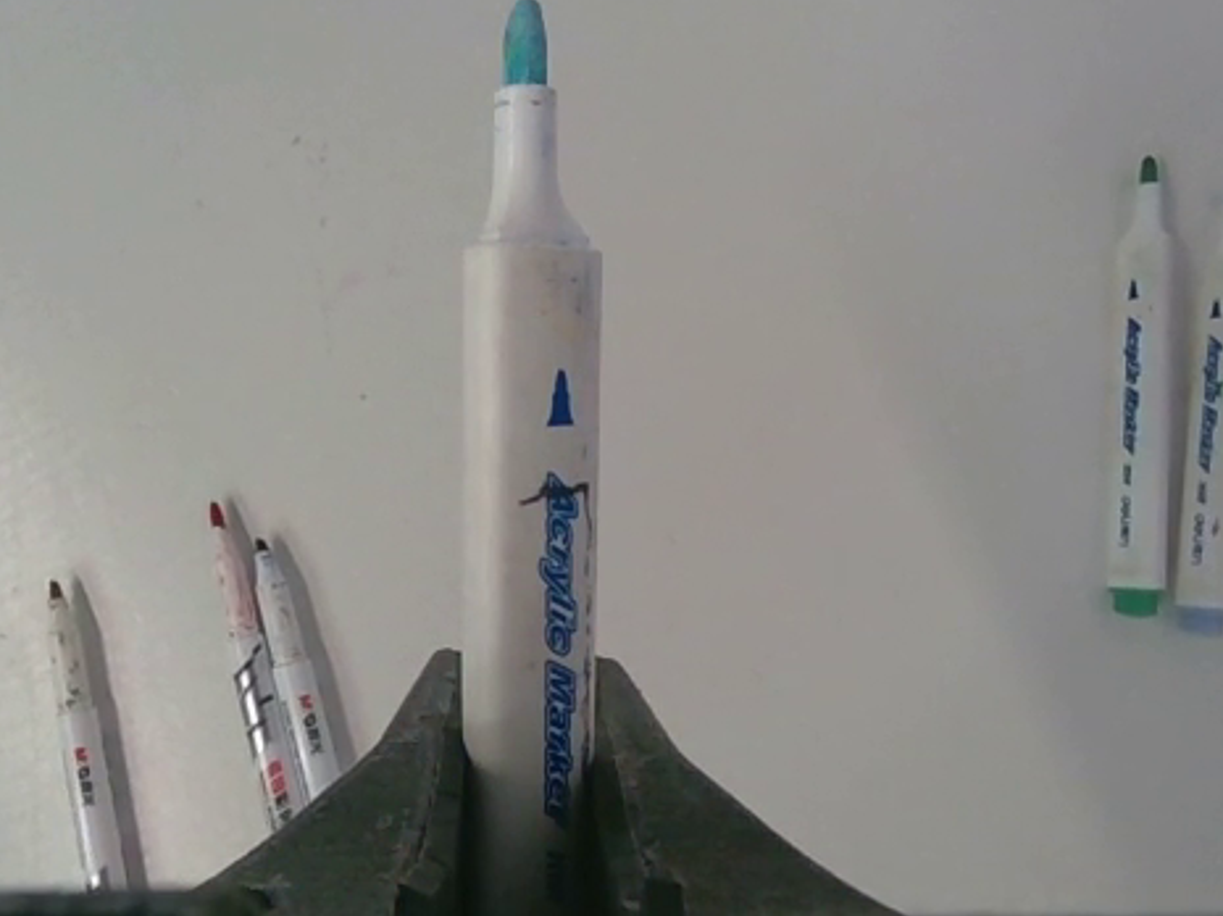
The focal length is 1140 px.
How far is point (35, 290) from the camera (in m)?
0.298
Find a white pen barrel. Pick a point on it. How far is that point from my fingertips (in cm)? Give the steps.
Where the fingertips would meet: pixel (533, 677), depth ~ 14.9 cm
White pen barrel: pixel (532, 282), depth ~ 9.5 cm
Ahead = object depth - fingertip depth = 9.5 - 14.9 = -5.4 cm
Right of the fingertips ~ 0.0 cm
Down from the fingertips ~ -3.9 cm
Total distance = sqrt(ahead**2 + right**2 + down**2) = sqrt((-5.4)**2 + 0.0**2 + (-3.9)**2) = 6.7 cm
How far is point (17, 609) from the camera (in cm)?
29.9
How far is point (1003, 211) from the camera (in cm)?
28.2
